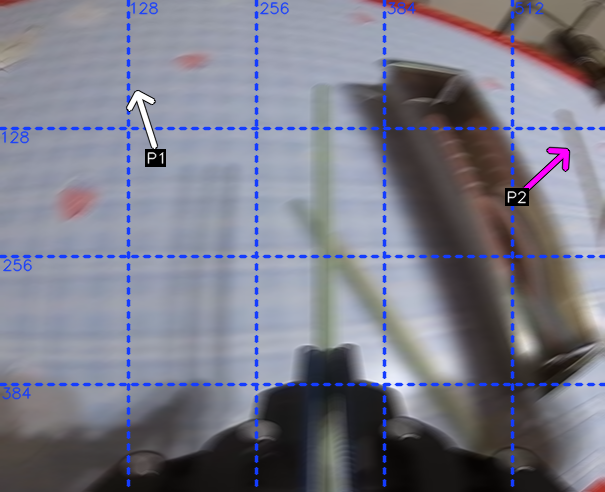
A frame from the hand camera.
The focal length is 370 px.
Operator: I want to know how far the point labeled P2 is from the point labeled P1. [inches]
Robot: 19.3
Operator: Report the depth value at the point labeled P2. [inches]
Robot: 15.1
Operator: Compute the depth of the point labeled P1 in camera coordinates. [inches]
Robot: 10.1
